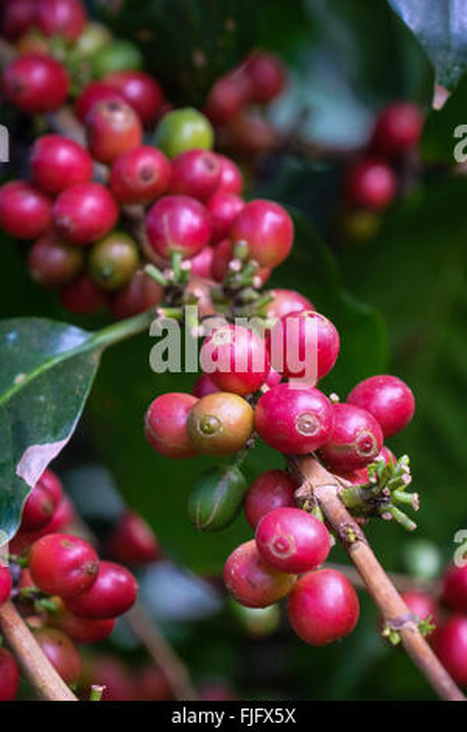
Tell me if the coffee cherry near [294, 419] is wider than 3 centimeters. No.
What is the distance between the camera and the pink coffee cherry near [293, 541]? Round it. 25 centimeters.
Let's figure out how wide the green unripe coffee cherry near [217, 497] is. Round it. 1 centimeter.
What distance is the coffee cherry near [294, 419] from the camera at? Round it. 27 centimeters.
